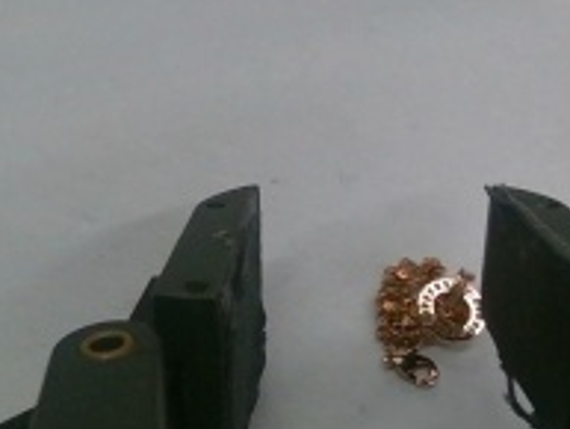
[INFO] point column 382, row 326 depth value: 10.9cm
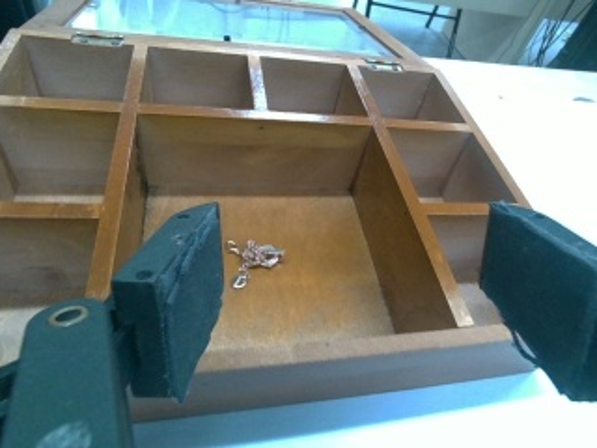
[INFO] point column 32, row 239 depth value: 15.5cm
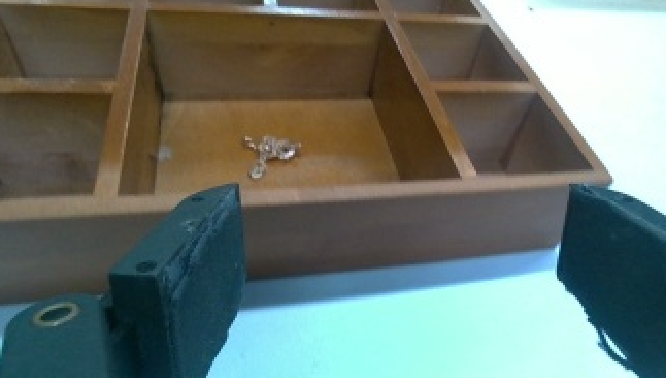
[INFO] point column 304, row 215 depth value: 15.8cm
